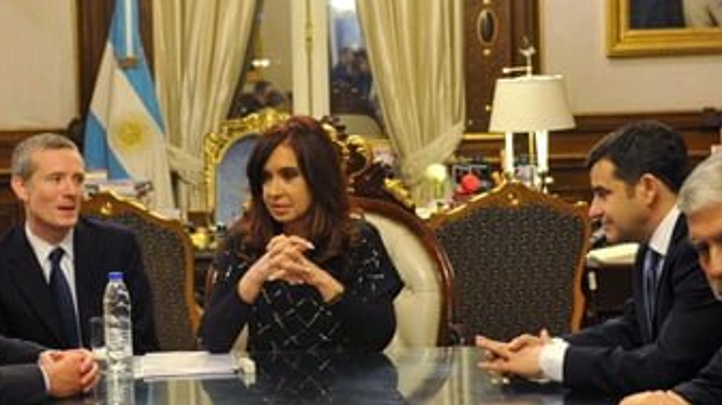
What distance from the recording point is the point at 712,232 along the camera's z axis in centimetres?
255

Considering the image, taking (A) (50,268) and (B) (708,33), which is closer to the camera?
(A) (50,268)

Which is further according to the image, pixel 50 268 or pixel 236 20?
pixel 236 20

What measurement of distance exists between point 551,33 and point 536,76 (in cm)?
52

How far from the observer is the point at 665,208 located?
11.3 feet

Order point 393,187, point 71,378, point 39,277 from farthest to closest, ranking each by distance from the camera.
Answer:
point 393,187 > point 39,277 > point 71,378

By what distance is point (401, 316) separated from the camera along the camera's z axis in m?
4.24

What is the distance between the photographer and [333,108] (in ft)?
26.9

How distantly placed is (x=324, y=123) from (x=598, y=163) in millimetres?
1444

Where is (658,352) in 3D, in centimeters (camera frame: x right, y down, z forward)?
(67, 33, 316)

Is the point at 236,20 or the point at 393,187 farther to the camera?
the point at 236,20

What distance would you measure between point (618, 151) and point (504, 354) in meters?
0.59

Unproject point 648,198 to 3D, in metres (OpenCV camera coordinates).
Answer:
(0.70, -0.01, 3.43)

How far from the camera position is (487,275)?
5298 millimetres

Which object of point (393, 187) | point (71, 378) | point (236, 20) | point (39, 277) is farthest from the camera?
point (236, 20)

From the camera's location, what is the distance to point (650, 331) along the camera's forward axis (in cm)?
343

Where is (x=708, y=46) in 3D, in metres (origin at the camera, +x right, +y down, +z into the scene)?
(2.02, -0.91, 8.16)

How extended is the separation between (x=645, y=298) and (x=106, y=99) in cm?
492

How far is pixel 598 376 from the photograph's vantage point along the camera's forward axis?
3.18m

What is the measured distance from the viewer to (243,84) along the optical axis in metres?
8.17

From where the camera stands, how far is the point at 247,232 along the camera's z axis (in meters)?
3.97

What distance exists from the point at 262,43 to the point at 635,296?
491cm

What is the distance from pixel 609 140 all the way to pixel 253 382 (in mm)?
1076
